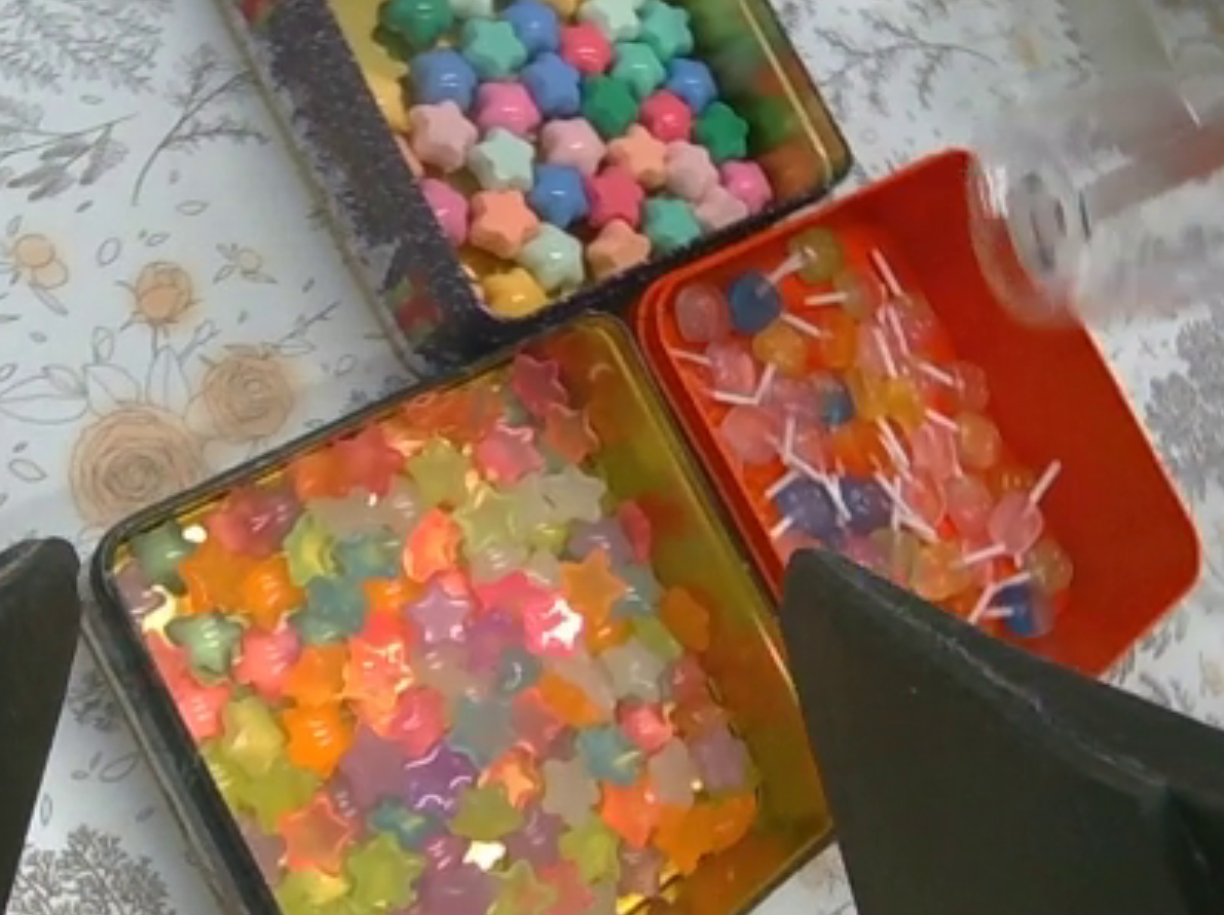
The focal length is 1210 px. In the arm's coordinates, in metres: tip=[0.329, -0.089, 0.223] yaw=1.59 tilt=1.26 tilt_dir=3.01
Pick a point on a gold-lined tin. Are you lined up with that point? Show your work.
Gold-lined tin: pixel (316, 44)
Going straight down, the gripper lands at: (153, 709)
Offset right in the image ~ 0.030 m
Offset up in the image ~ 0.193 m
Image right, in the arm's axes = (cos(yaw), sin(yaw)) = (cos(1.59), sin(1.59)) = (-0.019, 1.000)
Image up, in the arm's axes = (-sin(yaw), cos(yaw)) = (-1.000, -0.019)
Move = offset right * image right + offset up * image up = 0.030 * (-0.019, 1.000) + 0.193 * (-1.000, -0.019) = (-0.194, 0.026) m
Target = tip + move = (0.329, -0.089) + (-0.194, 0.026) = (0.135, -0.063) m
Distance to move = sqrt((-0.194)**2 + 0.026**2) = 0.196 m
Lined up (within 0.02 m)? 0.196 >= 0.02, so no
